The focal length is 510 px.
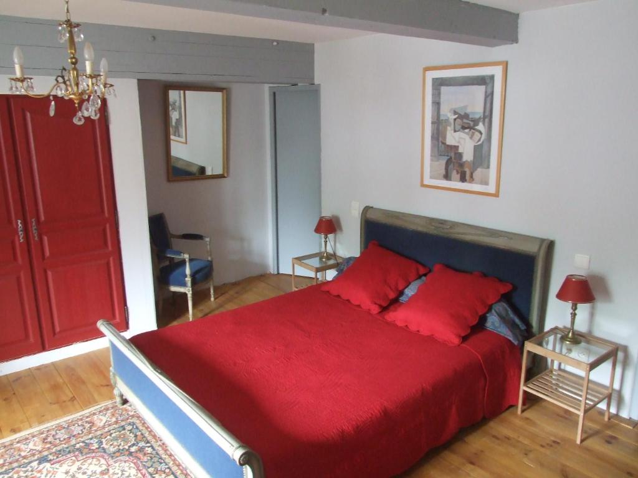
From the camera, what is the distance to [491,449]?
2678 millimetres

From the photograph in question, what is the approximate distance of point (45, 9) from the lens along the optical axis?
2.93 meters

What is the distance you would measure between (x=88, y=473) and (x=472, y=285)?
7.73ft

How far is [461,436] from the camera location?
109 inches

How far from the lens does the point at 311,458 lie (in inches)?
80.7

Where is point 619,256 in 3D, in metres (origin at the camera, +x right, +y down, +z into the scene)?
(1.65, 0.10, 2.79)

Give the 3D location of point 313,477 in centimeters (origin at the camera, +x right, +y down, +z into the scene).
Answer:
(-2, 96, 205)

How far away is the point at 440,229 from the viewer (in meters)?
3.56

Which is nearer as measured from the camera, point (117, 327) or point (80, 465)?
point (80, 465)

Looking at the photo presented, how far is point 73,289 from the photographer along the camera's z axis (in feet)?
12.1

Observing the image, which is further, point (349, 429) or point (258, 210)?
point (258, 210)

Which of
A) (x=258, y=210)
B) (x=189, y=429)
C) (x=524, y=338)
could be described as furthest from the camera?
(x=258, y=210)

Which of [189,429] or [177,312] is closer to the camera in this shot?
[189,429]

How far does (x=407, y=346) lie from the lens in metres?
2.90

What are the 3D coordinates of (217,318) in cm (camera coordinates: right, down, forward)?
(-66, 52, 333)

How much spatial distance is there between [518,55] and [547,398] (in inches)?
78.2

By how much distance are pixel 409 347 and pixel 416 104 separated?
176cm

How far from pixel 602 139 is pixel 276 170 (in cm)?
313

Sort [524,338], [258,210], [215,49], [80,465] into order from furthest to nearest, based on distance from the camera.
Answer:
[258,210], [215,49], [524,338], [80,465]

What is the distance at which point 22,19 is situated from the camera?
3143 mm

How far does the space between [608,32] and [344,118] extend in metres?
2.04

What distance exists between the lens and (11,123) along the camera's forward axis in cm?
327

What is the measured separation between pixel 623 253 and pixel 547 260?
0.40 meters
